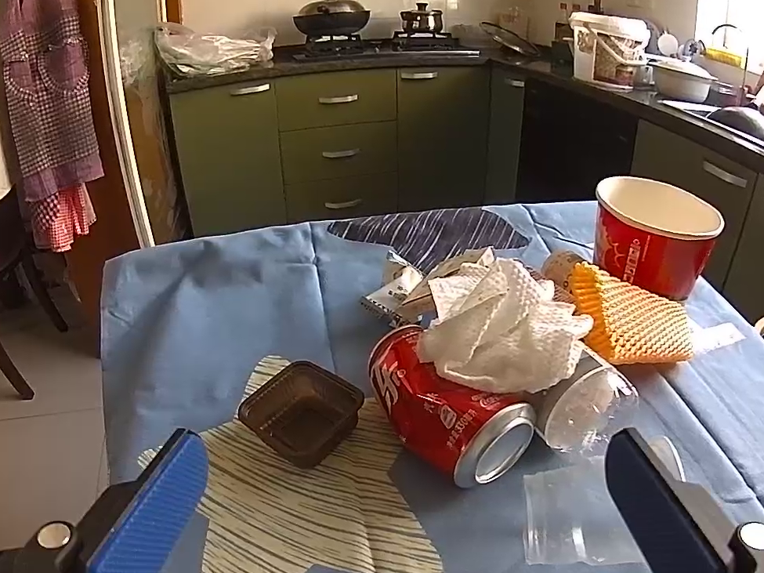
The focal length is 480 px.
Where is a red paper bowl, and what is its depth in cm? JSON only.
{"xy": [656, 237], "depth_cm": 36.8}
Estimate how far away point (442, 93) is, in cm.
181.5
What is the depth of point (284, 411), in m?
0.341
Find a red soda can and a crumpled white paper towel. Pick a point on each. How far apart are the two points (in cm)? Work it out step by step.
Red soda can: at (449, 413), depth ≈ 27.2 cm
Crumpled white paper towel: at (499, 328), depth ≈ 29.1 cm
Offset across the image ≈ 5.8 cm
Depth offset = 29.1 − 27.2 = 1.9 cm
Straight-line distance = √(offset across the image² + depth offset²) = √(5.8² + 1.9²) = 6.1 cm
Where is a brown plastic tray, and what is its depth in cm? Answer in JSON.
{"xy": [301, 422], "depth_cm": 33.4}
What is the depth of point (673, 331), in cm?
35.5
